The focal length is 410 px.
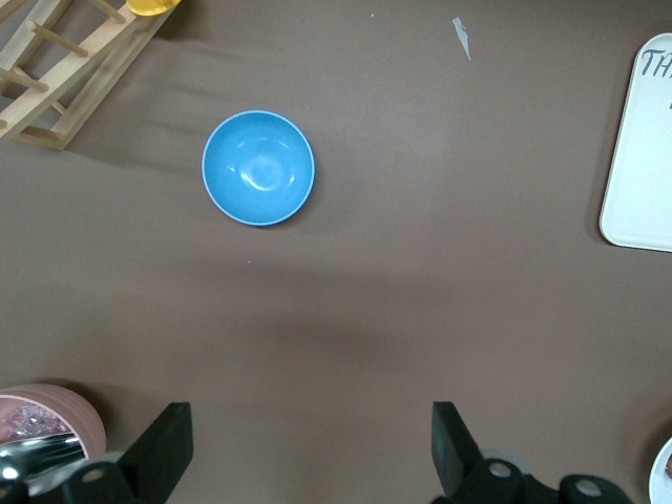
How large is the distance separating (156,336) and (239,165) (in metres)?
0.270

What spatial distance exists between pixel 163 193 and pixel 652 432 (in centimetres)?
77.3

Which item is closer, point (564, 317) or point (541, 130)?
point (541, 130)

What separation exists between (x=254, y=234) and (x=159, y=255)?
13.5cm

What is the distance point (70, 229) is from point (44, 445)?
0.310 metres

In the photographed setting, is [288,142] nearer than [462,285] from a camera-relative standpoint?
Yes

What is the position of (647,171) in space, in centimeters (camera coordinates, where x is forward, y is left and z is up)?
(52.9, -40.5, 11.2)

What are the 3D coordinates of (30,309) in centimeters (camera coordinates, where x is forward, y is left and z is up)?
(56.7, 43.5, -7.4)

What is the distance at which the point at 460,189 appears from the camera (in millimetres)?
536

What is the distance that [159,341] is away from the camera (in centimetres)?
57.3

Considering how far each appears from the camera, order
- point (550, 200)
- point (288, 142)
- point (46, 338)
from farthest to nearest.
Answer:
1. point (46, 338)
2. point (550, 200)
3. point (288, 142)

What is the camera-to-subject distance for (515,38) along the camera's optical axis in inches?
19.93

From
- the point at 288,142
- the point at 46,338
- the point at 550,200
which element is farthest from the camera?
the point at 46,338

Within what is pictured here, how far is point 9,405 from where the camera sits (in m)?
0.553

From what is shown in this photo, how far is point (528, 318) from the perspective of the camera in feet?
1.848

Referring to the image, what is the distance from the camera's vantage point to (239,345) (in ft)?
1.880

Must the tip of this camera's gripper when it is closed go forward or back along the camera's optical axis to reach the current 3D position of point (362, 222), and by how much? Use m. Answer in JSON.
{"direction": "forward", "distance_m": 0.380}

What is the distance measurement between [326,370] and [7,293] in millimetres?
459

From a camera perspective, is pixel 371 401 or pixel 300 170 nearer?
pixel 300 170

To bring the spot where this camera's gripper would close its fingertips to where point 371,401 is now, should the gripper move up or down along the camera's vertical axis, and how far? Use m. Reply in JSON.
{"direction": "down", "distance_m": 0.146}

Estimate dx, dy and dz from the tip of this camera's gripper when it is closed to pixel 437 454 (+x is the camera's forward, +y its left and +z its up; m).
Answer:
(-0.025, -0.044, -0.006)

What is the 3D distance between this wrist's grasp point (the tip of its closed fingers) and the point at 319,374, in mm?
428

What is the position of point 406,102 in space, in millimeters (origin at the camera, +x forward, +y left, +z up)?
(519, -86, 198)

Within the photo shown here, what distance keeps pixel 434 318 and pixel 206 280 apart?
1.046 ft

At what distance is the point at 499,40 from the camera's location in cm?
50.7

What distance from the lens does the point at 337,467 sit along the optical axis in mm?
602

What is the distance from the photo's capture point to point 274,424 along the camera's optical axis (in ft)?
1.941
